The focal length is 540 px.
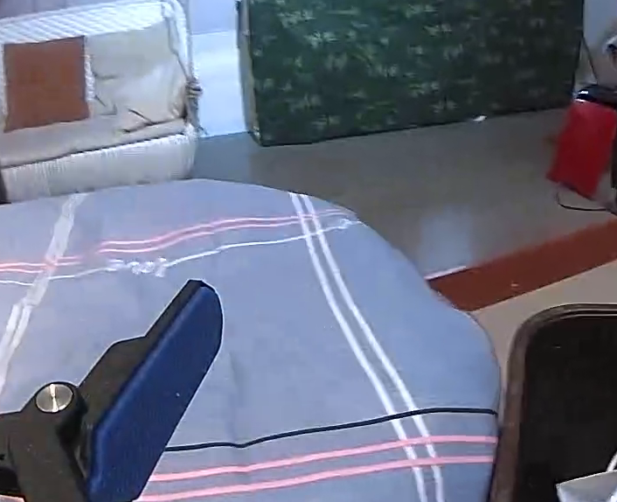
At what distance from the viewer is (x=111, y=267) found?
54.7 centimetres

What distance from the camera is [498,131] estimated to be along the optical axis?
247.4cm

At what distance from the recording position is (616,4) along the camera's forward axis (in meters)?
2.322

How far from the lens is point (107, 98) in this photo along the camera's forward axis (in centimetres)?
187.4

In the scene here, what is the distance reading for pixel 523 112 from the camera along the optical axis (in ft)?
8.909

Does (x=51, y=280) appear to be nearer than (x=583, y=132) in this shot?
Yes

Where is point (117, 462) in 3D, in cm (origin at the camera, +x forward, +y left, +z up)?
(8.4, 3.4, -3.7)

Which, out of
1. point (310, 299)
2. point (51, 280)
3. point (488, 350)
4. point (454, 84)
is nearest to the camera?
point (488, 350)

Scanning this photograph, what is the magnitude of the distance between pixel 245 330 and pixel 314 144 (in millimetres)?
2196

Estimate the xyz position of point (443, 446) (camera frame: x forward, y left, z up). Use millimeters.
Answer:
(290, -70, -114)

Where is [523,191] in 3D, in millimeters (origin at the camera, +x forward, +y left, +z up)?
(1810, -764, 203)

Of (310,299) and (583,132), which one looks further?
(583,132)

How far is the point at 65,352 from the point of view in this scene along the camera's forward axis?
41.7 centimetres

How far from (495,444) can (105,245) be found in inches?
18.10

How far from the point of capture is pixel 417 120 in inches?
102.78

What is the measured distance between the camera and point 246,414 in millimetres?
329

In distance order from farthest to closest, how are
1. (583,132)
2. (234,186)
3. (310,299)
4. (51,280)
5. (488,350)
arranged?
(583,132) → (234,186) → (51,280) → (310,299) → (488,350)

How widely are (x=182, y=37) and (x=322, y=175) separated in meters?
0.772

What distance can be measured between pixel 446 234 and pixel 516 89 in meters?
1.512

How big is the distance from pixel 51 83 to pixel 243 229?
1.690 meters

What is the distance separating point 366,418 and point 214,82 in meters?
2.712

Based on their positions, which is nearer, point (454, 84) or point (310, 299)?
point (310, 299)

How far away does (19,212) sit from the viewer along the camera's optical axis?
699mm
